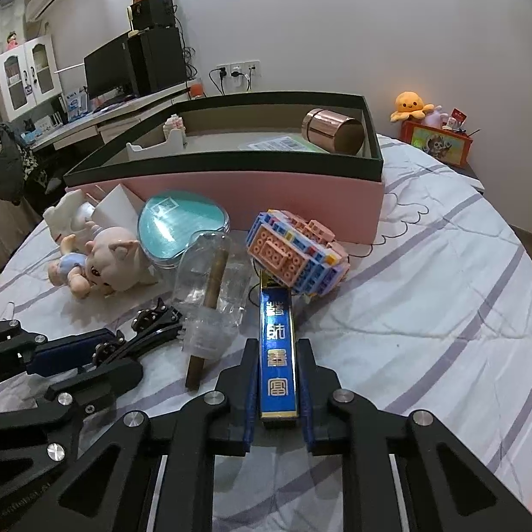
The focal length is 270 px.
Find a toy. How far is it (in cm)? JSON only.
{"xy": [298, 252], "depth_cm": 11.4}
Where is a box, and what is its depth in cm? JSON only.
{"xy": [448, 147], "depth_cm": 87.5}
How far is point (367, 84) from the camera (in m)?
0.96
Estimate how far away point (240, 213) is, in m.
0.17
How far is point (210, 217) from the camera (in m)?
0.15
